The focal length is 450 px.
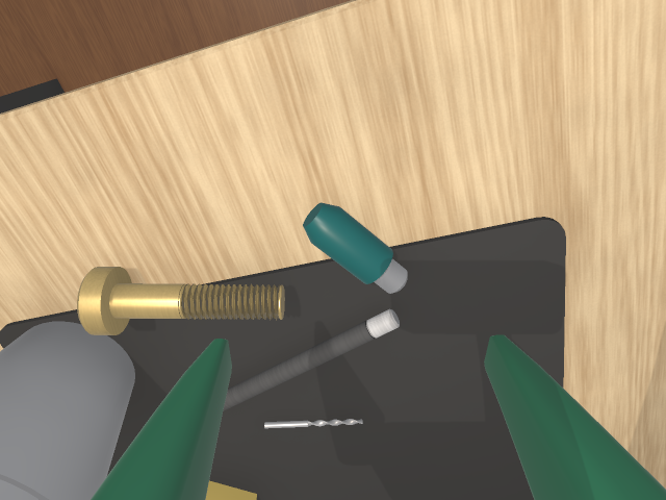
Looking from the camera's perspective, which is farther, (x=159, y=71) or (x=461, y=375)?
(x=461, y=375)

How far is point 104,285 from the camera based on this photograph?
0.19 m

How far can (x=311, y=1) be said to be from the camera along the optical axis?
3.125 feet

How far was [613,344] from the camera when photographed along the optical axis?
0.23m

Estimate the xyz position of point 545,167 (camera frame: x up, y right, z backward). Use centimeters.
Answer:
(3.4, 8.8, -18.8)

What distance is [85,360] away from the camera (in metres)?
0.21

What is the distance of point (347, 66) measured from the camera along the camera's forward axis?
0.556ft

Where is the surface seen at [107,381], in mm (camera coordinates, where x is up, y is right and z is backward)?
(-62, -106, -215)

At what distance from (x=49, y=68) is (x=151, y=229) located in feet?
3.51

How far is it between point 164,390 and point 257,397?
51mm

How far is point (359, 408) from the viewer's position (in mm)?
258

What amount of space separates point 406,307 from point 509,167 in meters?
0.08

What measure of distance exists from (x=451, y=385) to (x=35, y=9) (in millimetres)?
1160

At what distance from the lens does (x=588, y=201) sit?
19.6 centimetres

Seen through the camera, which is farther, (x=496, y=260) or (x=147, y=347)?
(x=147, y=347)

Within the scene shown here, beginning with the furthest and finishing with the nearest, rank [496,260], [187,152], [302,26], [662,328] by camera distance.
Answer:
[662,328]
[496,260]
[187,152]
[302,26]

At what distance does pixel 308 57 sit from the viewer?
6.63 inches

